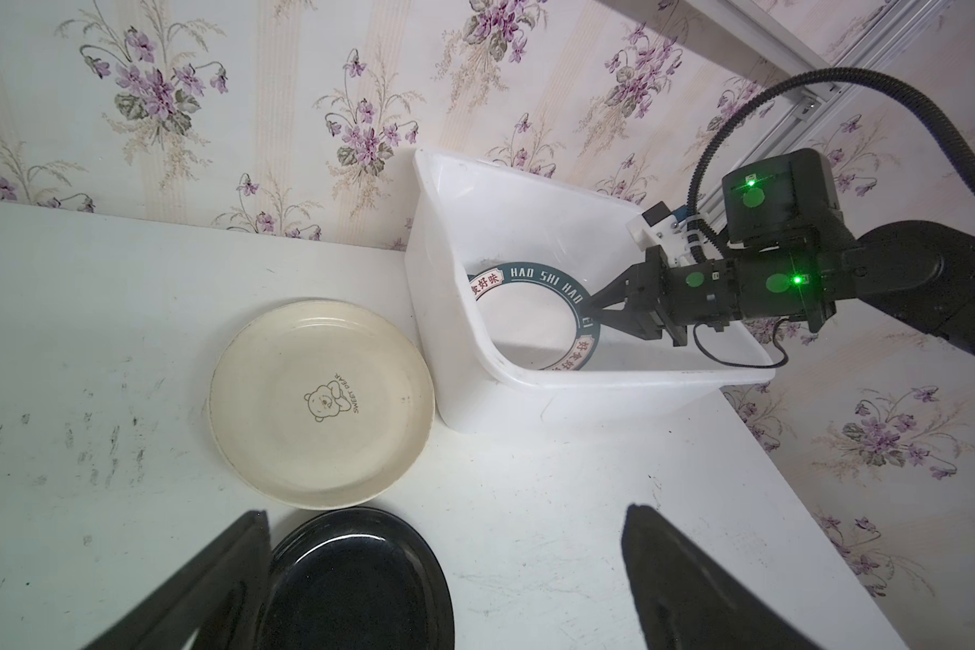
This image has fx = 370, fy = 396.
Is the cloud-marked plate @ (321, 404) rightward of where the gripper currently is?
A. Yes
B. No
B

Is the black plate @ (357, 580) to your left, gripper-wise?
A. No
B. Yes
B

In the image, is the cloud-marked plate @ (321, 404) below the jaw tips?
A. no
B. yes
A

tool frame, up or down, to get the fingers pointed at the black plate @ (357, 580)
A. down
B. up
A

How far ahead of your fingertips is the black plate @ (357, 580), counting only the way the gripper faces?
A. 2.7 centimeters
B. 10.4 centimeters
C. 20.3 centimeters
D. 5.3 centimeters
B

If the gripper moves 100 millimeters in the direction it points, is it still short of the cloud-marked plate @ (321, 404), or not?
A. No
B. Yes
B

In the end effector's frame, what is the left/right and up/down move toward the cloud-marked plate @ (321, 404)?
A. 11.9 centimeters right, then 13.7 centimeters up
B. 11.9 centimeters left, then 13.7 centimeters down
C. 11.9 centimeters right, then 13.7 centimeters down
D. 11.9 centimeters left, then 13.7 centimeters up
B

